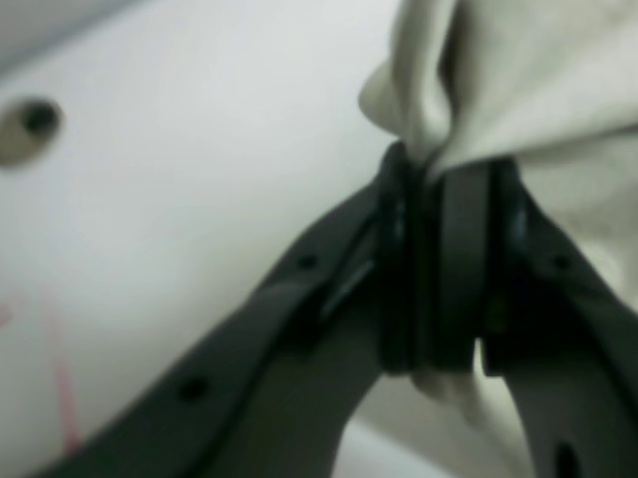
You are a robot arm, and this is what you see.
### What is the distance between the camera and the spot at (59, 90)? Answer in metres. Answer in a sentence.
From the viewpoint of this photo, the spot at (59, 90) is 0.561 m away.

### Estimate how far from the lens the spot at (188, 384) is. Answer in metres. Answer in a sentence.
In camera coordinates, the spot at (188, 384) has a depth of 0.069 m.

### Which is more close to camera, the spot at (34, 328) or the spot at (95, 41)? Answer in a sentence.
Of the two, the spot at (34, 328) and the spot at (95, 41), the one nearest the camera is the spot at (34, 328).

